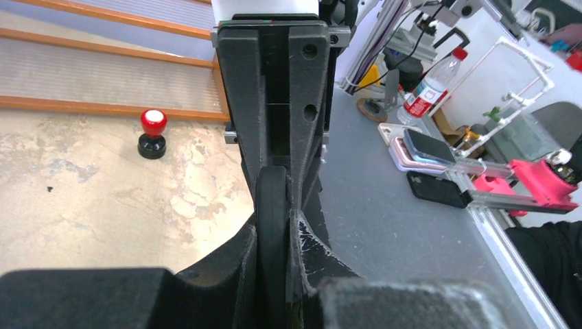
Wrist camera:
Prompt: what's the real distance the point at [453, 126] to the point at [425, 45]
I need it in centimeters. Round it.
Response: approximately 151 centimeters

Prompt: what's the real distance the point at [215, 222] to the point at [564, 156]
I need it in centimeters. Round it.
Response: approximately 94 centimeters

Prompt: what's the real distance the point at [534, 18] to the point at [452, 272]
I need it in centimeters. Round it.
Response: approximately 310 centimeters

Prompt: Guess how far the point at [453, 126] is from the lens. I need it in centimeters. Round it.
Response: approximately 256 centimeters

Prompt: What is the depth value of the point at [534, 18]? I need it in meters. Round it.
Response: approximately 2.57 meters

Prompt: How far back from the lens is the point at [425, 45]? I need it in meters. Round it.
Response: approximately 1.30 meters

